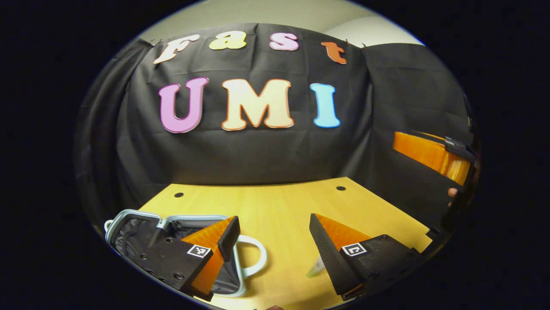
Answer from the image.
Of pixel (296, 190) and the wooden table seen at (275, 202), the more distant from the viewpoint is pixel (296, 190).
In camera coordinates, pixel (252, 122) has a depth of 0.60 m.
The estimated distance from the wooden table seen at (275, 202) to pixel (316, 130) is 0.44 m.
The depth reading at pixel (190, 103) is 0.52 m.
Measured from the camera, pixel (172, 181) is 0.63 m away.
